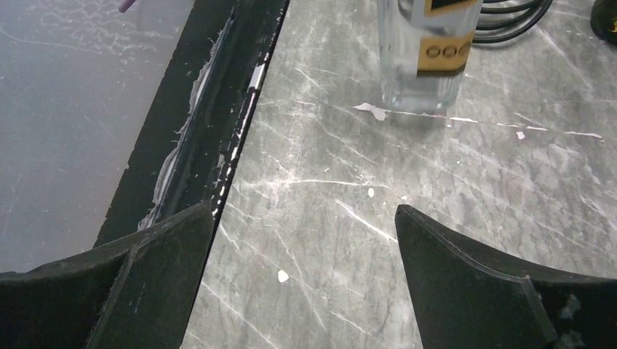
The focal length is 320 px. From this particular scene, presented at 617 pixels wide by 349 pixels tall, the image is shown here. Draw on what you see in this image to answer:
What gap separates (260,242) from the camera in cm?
28.5

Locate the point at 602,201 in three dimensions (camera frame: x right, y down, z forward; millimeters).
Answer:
(232, 23, 251)

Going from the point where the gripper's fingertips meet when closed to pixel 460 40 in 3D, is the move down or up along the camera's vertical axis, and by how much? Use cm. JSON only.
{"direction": "up", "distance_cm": 10.9}

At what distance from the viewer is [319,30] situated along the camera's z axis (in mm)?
355

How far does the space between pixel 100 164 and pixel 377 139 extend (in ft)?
0.964

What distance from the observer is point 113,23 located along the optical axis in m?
0.409

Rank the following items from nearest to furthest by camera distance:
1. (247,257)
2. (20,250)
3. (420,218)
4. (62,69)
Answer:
(420,218)
(247,257)
(20,250)
(62,69)

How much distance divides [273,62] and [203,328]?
0.894ft

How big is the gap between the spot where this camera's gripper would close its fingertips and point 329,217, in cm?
13.6

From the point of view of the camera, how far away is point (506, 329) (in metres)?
0.062

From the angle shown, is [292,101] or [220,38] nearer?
[292,101]

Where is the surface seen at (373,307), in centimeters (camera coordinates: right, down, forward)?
(4.8, 10.8, 25.2)

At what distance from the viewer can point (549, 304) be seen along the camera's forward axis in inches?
1.97

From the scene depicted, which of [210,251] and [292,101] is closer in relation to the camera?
[210,251]

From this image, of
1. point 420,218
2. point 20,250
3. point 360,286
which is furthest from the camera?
point 20,250

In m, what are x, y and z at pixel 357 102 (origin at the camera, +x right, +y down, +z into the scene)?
(0.044, -0.071, 0.317)

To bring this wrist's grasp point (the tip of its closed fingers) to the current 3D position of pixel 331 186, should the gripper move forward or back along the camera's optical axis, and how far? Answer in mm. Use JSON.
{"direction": "forward", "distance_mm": 143}

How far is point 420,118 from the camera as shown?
0.300 meters

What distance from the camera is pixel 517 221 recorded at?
0.840 feet

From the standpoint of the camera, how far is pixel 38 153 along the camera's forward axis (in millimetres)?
358

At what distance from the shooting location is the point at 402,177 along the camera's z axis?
11.17 inches

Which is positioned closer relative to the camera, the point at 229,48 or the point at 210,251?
the point at 210,251

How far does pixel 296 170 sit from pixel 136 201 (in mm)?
165

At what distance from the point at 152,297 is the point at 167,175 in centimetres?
24.6

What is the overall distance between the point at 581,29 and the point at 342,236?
30.7 centimetres

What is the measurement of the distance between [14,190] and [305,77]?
0.344 metres

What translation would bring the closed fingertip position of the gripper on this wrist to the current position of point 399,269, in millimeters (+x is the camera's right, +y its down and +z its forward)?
(75, 60, 109)
